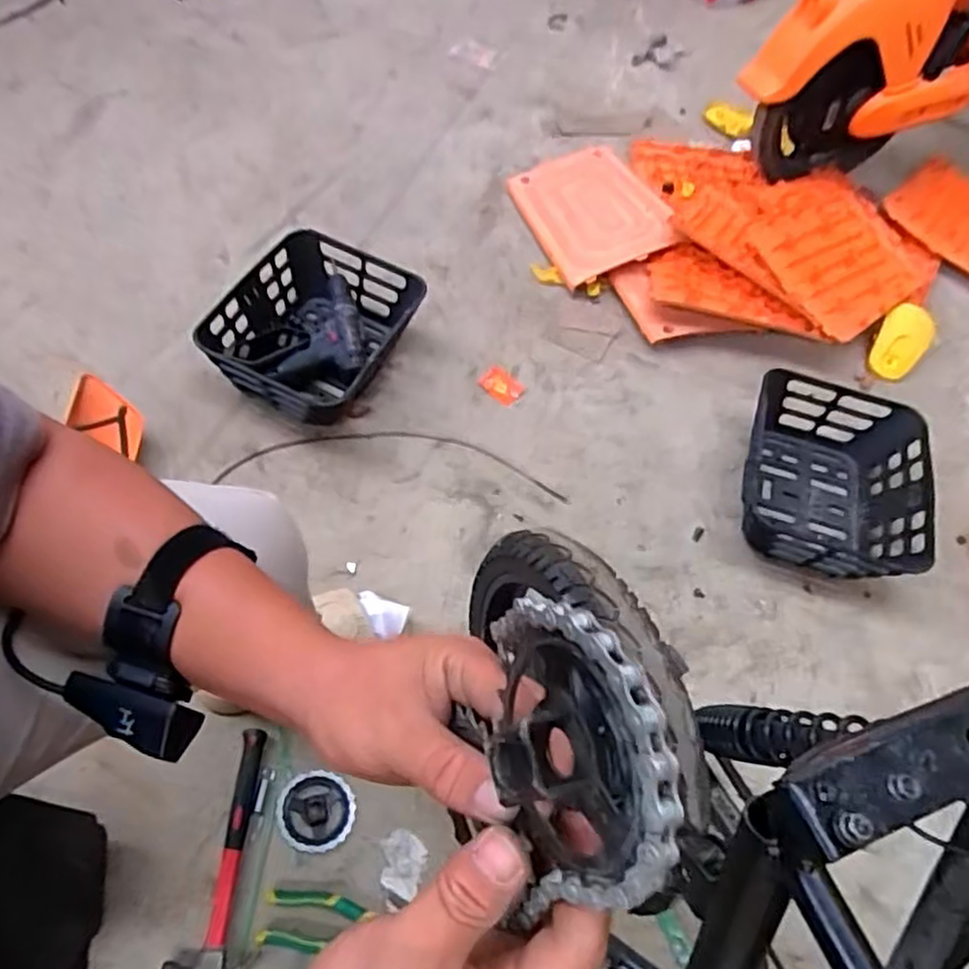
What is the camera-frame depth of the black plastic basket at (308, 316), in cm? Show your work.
Edge pixels: (350, 245), (255, 398)
True size parallel to the image plane ≈ 29.5 cm
Size in pixels = √((350 − 255)² + (398 − 245)²) = 180 px
Focal length ≈ 710 px
Distance from the camera = focal length × true size ÷ size in pixels = 710 × 29.5 ÷ 180 = 116.4 cm
